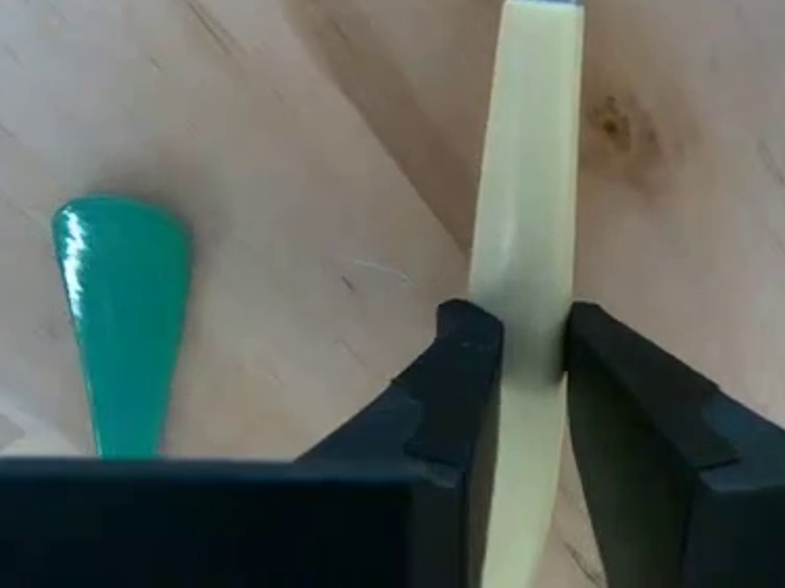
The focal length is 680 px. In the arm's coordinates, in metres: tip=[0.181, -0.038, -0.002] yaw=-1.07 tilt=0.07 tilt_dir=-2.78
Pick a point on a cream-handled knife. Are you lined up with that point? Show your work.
Cream-handled knife: pixel (522, 234)
Going straight down, the gripper lands at: (535, 337)
Error right in the picture ~ -0.002 m
Error up in the picture ~ 0.018 m
Picture right, in the arm's axes = (cos(yaw), sin(yaw)) = (cos(-1.07), sin(-1.07)) = (0.480, -0.877)
Picture up, in the arm's axes = (-sin(yaw), cos(yaw)) = (0.877, 0.480)
Move = error right * picture right + error up * picture up = -0.002 * (0.480, -0.877) + 0.018 * (0.877, 0.480) = (0.015, 0.010) m
Goal = tip + move = (0.181, -0.038) + (0.015, 0.010) = (0.196, -0.028) m
Length of the move = sqrt(0.015**2 + 0.010**2) = 0.018 m
Lined up (within 0.02 m)? 0.018 < 0.02, so yes
